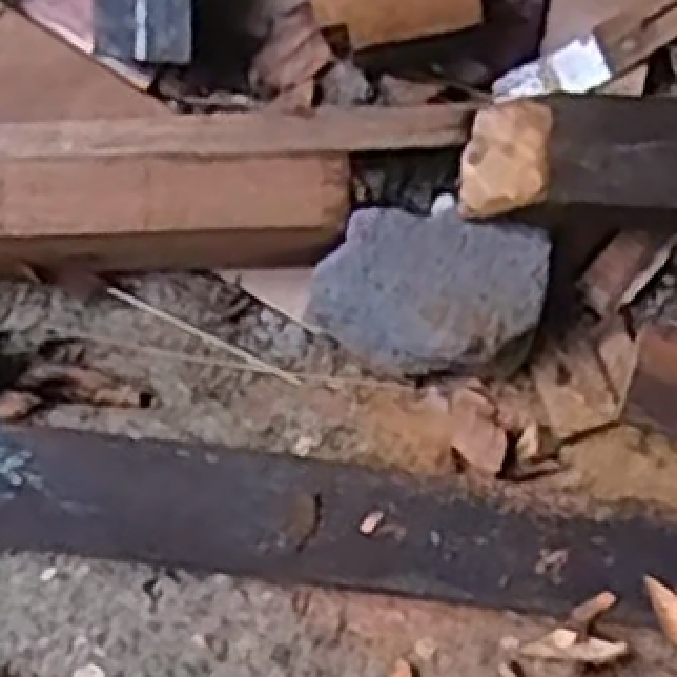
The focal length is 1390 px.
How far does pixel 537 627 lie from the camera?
2.240 feet

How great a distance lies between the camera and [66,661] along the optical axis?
2.303ft

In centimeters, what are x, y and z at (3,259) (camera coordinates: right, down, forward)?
(-17.1, -4.0, 72.4)

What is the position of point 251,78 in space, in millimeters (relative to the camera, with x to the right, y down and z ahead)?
(-46, -139, 759)

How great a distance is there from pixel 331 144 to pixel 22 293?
18.6cm

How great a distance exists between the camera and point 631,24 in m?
0.73

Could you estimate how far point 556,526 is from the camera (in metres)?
0.66

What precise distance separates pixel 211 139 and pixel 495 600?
0.28 metres

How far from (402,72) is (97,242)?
188 mm

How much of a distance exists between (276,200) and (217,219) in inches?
1.18

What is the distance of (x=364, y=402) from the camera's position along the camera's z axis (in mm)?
725

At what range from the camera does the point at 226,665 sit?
0.70 m

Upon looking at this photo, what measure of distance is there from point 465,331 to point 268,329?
0.12 metres

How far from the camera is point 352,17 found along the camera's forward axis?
2.284 feet

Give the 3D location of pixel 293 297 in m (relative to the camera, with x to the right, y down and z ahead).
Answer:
(-0.024, -0.022, 0.744)

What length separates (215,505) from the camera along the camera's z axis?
66.8 cm

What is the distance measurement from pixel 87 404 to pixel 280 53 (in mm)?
214

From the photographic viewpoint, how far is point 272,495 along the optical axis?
667mm

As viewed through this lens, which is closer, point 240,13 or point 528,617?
point 528,617
